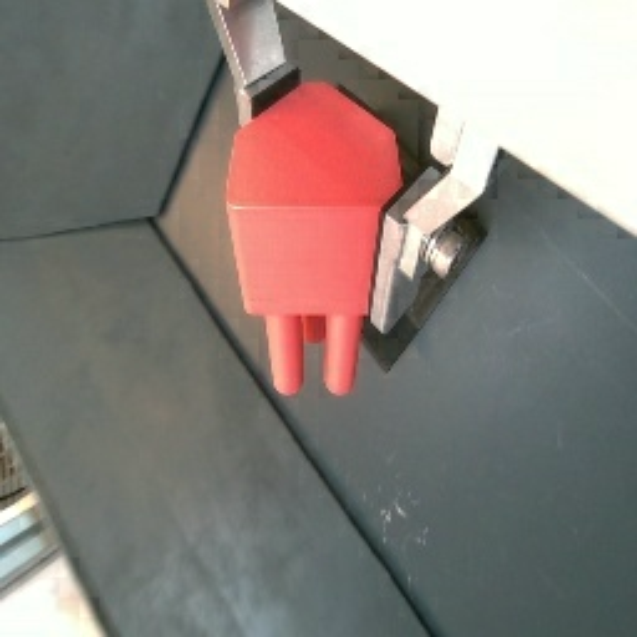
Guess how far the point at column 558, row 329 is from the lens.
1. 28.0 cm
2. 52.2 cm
1. 28.0 cm
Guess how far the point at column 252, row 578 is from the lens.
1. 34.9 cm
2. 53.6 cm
1. 34.9 cm
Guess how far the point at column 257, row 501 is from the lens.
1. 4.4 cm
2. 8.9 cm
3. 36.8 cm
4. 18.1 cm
3. 36.8 cm
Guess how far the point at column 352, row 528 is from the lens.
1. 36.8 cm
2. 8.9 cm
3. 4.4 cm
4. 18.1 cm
1. 36.8 cm
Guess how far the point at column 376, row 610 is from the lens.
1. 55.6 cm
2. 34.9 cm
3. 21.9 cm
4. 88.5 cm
2. 34.9 cm
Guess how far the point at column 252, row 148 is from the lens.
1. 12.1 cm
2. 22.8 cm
1. 12.1 cm
